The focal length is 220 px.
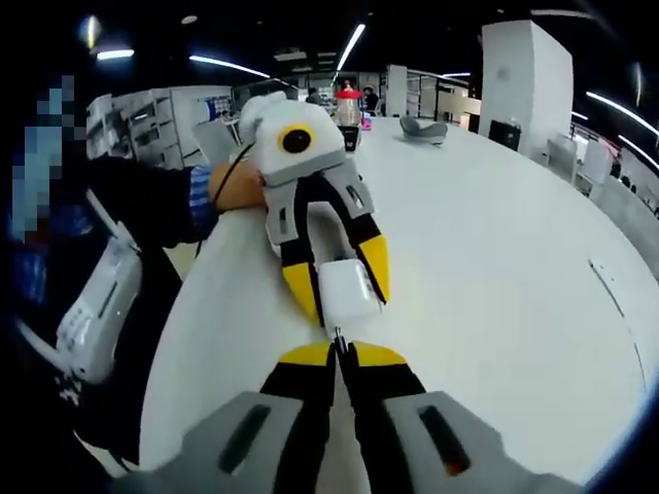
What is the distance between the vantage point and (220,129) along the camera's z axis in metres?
1.191

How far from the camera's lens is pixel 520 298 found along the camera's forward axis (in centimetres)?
16.0

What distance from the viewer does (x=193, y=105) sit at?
3.662 m

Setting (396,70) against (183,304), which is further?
(396,70)

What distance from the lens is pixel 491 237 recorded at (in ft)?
0.783

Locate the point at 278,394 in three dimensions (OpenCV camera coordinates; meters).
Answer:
(-0.022, 0.051, 0.061)

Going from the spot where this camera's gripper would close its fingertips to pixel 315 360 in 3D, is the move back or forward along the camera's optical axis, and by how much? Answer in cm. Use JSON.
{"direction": "back", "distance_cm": 3.9}

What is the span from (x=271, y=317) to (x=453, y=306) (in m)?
0.154

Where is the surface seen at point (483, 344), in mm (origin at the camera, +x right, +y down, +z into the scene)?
(112, 75, 133)

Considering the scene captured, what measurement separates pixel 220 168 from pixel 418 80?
23.817ft

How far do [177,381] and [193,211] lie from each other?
27.2 cm

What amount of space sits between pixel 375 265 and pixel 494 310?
122 millimetres

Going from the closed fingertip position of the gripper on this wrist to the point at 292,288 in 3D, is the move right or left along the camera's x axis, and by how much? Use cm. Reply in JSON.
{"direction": "left", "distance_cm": 4.8}

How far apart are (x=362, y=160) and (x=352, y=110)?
0.614ft

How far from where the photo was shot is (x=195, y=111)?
149.77 inches

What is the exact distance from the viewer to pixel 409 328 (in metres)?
0.153

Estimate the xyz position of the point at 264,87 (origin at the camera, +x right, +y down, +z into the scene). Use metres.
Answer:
(-2.486, -5.166, 5.213)

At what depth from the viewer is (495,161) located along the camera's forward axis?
581mm

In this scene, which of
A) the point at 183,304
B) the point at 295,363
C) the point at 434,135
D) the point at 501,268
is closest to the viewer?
the point at 295,363

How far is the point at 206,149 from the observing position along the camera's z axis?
38.72 inches

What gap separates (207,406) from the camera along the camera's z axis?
101 mm

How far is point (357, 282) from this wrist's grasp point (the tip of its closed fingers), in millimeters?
38

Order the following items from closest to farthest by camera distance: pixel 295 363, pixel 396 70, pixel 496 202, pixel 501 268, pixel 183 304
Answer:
1. pixel 295 363
2. pixel 183 304
3. pixel 501 268
4. pixel 496 202
5. pixel 396 70

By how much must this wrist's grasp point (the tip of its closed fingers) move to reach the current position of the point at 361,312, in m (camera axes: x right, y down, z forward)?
(0.002, -0.015, 0.007)

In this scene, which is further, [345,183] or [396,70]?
[396,70]

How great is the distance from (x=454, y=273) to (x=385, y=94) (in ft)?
23.889

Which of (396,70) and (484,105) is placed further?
(396,70)
